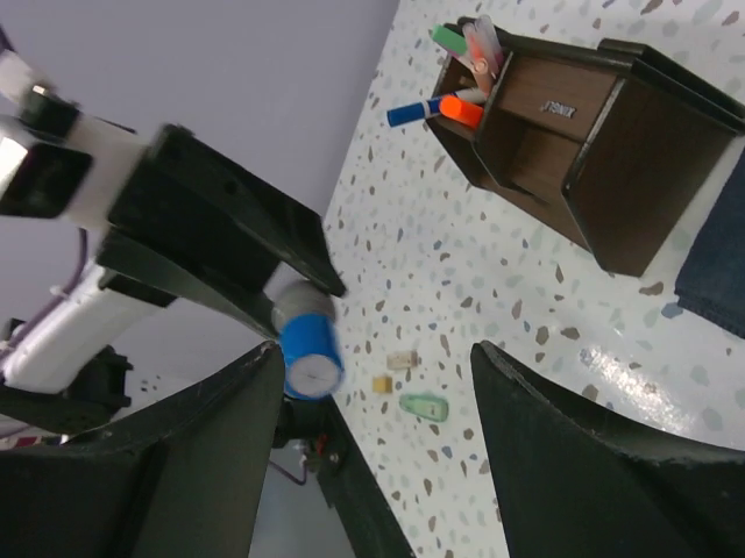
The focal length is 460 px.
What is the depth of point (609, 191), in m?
0.299
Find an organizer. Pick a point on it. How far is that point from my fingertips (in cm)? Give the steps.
Where the fingertips would meet: pixel (377, 341), depth ≈ 14.9 cm
Organizer: pixel (601, 140), depth ≈ 27.2 cm
Forward = object depth - fingertip depth = 27.2 - 14.9 = 12.3 cm
Right of the fingertips ≈ 13.3 cm
Down from the fingertips ≈ -10.6 cm
Total distance = √(forward² + right² + down²) = √(12.3² + 13.3² + (-10.6)²) = 21.0 cm
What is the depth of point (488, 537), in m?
0.466
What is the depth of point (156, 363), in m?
0.929
